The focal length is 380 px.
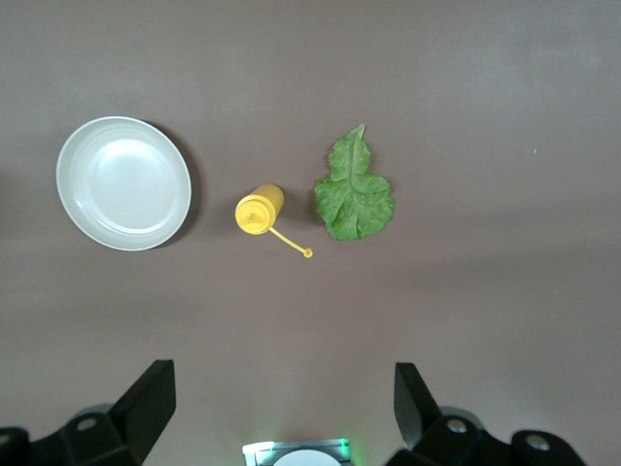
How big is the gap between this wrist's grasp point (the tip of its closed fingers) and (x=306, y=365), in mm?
516

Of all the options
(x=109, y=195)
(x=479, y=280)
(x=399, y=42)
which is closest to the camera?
(x=399, y=42)

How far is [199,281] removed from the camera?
2.011 ft

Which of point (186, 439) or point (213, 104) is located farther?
point (186, 439)

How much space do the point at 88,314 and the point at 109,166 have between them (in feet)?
0.84

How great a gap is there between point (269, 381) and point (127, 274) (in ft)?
0.99

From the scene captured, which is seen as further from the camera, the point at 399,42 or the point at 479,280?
the point at 479,280

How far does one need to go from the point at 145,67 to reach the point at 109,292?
36.0cm

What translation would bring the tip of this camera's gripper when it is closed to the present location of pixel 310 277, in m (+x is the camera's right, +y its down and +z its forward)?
(0.006, 0.009, 0.446)

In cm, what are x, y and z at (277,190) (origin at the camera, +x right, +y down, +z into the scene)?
(-5.1, -6.4, 55.2)

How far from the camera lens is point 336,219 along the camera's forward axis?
57.3 centimetres

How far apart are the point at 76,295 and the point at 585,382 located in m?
0.89

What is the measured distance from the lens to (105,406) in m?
0.67

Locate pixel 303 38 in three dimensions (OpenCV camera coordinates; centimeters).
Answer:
(-1.4, -27.4, 52.1)

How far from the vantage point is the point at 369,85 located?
53.7 cm

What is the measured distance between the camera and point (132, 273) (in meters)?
0.61

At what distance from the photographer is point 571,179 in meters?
0.57

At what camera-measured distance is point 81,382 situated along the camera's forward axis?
662 mm

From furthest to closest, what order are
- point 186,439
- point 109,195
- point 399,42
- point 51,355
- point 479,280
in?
point 186,439 → point 51,355 → point 479,280 → point 109,195 → point 399,42

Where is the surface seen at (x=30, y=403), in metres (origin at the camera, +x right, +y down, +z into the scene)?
(-0.511, 0.306, 0.674)

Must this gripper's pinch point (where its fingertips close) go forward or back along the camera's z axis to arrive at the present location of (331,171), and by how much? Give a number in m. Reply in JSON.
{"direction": "forward", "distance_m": 0.398}

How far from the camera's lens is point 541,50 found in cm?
52.4

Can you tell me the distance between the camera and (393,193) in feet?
1.89

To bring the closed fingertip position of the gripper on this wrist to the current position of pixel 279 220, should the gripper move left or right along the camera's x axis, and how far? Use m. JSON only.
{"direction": "left", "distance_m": 0.041}

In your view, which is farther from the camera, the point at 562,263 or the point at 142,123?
the point at 562,263

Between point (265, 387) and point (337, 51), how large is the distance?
559 millimetres

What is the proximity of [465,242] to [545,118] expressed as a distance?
21.3 centimetres
